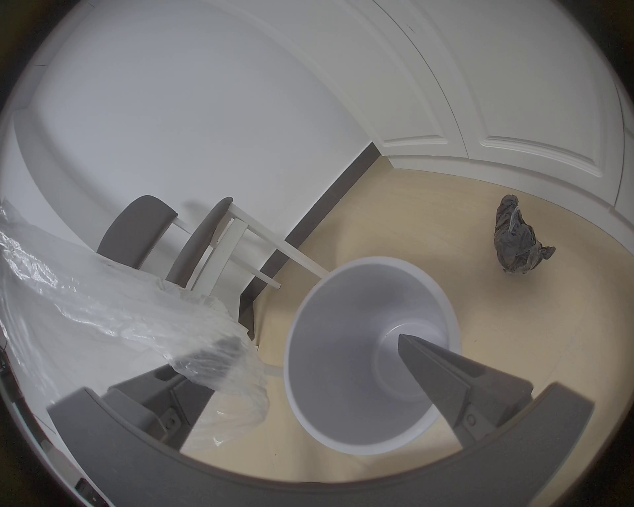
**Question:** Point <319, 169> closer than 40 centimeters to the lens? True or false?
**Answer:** False.

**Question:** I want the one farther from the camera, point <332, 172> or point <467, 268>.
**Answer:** Point <332, 172>.

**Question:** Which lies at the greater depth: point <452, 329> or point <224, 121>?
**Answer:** Point <224, 121>.

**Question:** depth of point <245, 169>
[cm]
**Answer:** Roughly 70.0 centimeters.

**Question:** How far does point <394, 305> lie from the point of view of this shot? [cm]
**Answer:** Roughly 29.7 centimeters.

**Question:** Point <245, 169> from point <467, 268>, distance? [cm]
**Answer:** Roughly 88.6 centimeters.

